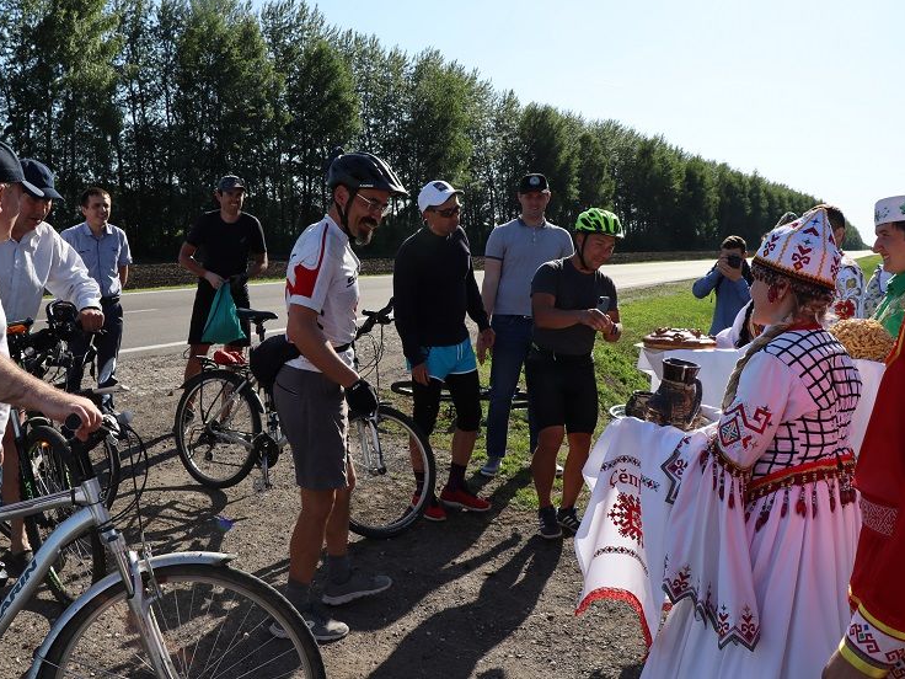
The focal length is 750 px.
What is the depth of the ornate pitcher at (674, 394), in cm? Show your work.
Edges: (674, 358), (674, 426)
Actual size: about 26.6 cm
Apparent size = 426 - 358 = 68 px
Distance = focal length * actual size / apparent size = 750 * 26.6 / 68 = 293.4 cm
